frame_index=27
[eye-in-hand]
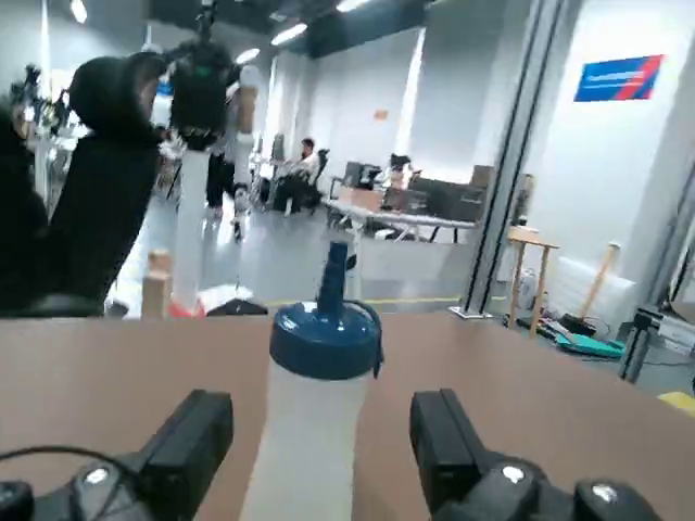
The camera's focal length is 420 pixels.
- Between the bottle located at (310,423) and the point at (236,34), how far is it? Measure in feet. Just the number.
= 22.5
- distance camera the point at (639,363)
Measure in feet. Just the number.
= 3.7
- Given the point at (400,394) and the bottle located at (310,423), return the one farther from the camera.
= point at (400,394)
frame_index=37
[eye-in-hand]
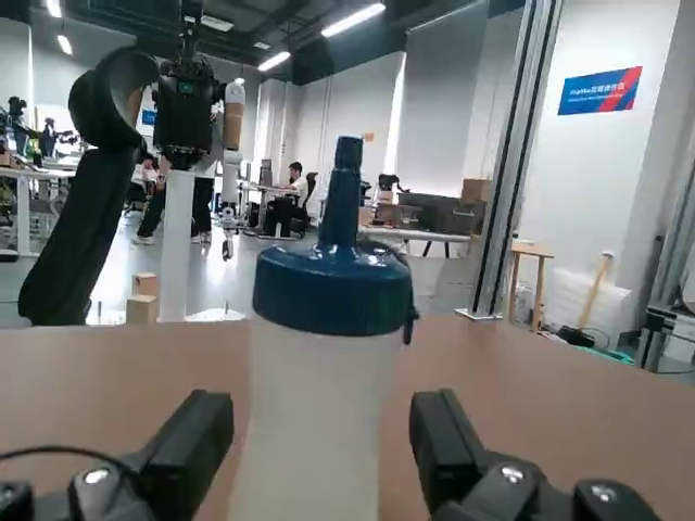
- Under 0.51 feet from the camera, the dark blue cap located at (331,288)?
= Yep.
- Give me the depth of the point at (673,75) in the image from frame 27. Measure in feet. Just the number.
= 9.4
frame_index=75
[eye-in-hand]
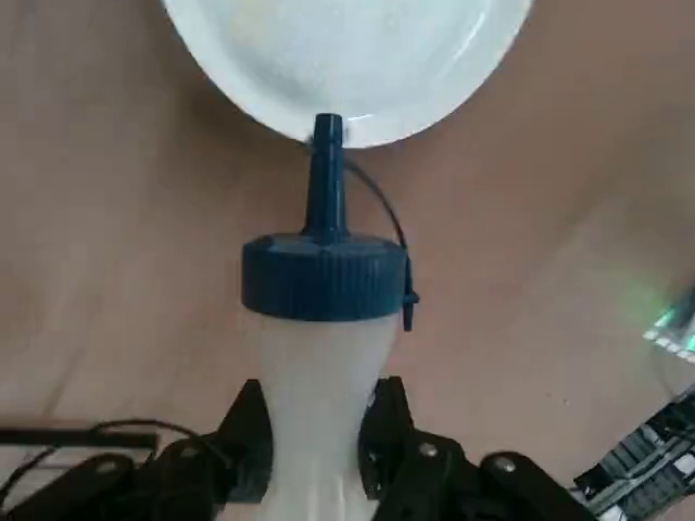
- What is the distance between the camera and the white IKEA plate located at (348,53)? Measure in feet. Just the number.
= 0.7
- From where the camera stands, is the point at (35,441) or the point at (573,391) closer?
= point at (35,441)
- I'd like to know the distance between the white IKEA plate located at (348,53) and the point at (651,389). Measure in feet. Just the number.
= 2.2
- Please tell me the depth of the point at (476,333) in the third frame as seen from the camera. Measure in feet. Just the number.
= 1.3
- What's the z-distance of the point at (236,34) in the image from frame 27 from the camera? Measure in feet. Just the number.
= 19.5
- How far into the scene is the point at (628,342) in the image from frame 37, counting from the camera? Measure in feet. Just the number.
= 10.4
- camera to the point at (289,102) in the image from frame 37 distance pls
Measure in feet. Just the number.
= 20.7
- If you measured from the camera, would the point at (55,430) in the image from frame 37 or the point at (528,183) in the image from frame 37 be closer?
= point at (55,430) in the image from frame 37
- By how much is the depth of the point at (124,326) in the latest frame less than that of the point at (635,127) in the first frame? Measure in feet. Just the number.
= 9.1
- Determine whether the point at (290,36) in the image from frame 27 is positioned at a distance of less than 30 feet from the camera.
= Yep.
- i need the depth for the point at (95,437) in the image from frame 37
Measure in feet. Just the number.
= 0.9
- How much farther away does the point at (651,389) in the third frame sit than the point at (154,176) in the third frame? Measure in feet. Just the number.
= 1.3
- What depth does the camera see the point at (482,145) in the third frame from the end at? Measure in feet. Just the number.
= 15.9
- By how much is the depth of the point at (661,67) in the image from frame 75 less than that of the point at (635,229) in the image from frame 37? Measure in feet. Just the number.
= 9.0
